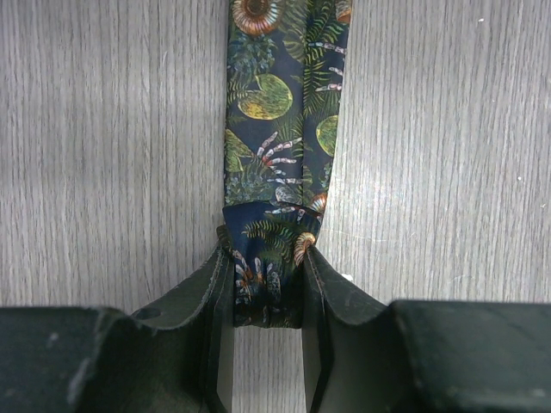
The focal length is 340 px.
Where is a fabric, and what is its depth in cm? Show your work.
Position in the image: (286, 43)
Opposite edges: (225, 159), (331, 164)
Apparent size = √((331 − 225)² + (164 − 159)²) = 106 px
Physical size ≈ 4.7 cm
Depth = focal length × physical size / apparent size = 340 × 4.7 / 106 = 15.1 cm
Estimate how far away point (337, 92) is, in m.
0.148
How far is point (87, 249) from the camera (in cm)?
14.9
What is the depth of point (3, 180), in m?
0.144
